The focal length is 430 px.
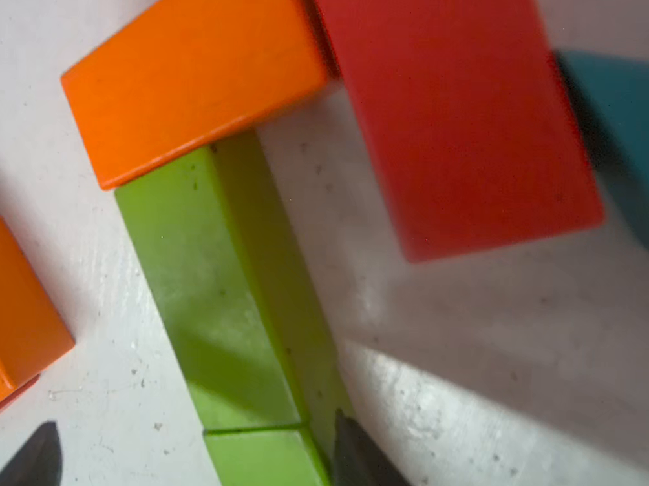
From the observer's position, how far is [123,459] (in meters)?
0.17

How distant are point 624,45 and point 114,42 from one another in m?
0.10

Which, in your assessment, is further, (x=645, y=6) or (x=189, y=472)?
(x=189, y=472)

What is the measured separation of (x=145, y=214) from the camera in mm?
101

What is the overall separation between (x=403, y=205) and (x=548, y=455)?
7.5 centimetres

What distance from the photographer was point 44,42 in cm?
12.3

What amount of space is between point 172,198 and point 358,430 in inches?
2.41

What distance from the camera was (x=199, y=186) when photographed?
0.10 metres

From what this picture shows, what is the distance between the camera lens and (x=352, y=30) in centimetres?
8.0

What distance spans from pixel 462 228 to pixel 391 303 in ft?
0.14

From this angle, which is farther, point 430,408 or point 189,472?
point 189,472

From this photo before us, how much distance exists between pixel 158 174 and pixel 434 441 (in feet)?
0.32

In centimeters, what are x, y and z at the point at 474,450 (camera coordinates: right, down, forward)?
(3.5, 4.8, 13.0)

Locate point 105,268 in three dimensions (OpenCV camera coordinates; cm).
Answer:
(-8.0, 1.0, 14.6)

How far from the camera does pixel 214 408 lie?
111 millimetres

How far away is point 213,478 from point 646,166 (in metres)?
0.15

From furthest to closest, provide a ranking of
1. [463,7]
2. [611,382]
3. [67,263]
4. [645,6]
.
[67,263] → [611,382] → [645,6] → [463,7]

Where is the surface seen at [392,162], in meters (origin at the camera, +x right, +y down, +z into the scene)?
(0.011, -0.014, 0.085)

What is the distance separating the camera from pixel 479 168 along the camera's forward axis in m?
0.08

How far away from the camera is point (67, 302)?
0.16 metres

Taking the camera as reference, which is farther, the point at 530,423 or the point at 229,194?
the point at 530,423

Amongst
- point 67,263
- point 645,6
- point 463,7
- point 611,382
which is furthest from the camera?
point 67,263

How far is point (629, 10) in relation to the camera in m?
0.10
